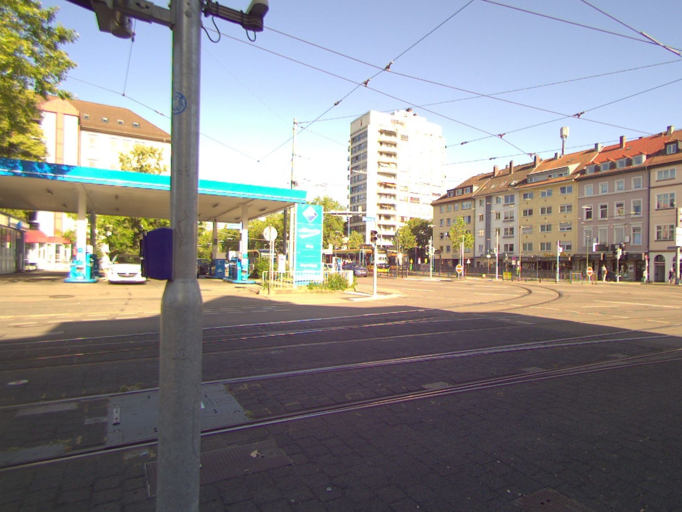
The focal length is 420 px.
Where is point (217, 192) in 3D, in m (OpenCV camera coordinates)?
(-6.54, -3.22, 23.04)

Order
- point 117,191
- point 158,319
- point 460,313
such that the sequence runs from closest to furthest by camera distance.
point 158,319, point 460,313, point 117,191

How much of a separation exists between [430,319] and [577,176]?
62.3 m

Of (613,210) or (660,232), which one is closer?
(660,232)

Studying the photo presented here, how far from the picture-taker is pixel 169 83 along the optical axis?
5.10 ft

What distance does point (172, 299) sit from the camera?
584 inches

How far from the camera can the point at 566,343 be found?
7.07m

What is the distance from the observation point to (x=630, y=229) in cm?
5473

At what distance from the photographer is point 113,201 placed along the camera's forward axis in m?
28.2

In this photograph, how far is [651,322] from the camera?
9.70m

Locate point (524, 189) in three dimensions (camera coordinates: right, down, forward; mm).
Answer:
(31007, -10647, 69653)

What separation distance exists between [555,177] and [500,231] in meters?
13.8

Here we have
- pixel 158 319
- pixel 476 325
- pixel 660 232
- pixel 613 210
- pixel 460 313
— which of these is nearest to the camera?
pixel 476 325

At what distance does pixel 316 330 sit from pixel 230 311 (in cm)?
446

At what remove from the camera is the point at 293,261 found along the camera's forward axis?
19.8 m

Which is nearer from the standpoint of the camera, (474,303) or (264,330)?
(264,330)

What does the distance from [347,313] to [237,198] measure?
1668cm

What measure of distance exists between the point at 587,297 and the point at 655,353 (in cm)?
1102

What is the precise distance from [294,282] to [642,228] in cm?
5294

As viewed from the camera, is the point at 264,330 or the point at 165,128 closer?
the point at 165,128

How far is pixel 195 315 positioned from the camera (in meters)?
10.8

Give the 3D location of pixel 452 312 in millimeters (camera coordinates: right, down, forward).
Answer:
(3028, 1469, 11326)

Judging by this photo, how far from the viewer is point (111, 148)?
5713cm
